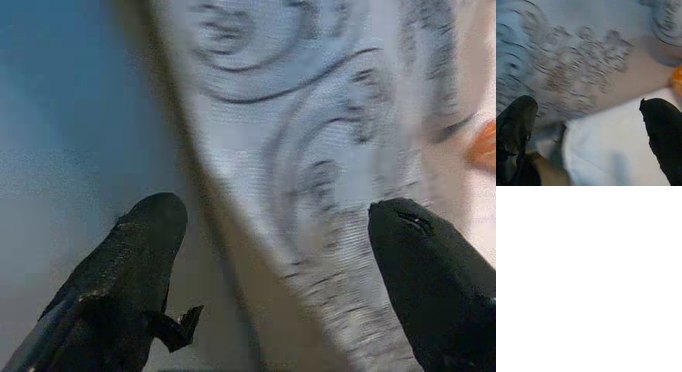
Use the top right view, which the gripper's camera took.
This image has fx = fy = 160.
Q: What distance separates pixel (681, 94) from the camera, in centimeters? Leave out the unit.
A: 25.6
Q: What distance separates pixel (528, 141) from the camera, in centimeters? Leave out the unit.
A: 8.2
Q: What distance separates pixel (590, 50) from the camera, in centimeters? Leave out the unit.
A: 24.1
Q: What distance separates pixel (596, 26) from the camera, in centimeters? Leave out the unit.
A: 22.9
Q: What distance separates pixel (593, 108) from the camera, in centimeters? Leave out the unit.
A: 26.3
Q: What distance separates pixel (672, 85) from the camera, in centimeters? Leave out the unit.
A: 28.8
